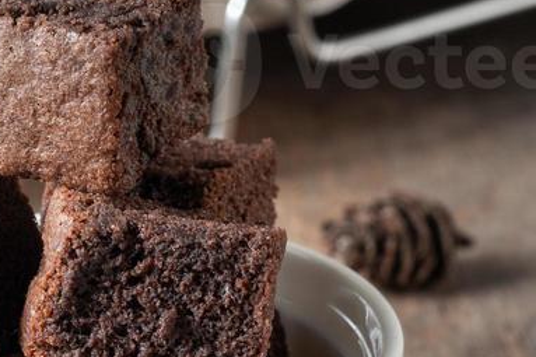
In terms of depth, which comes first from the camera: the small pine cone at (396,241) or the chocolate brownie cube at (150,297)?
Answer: the chocolate brownie cube
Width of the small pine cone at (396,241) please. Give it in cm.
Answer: 1.8 cm
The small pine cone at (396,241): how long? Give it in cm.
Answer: 2.9 cm
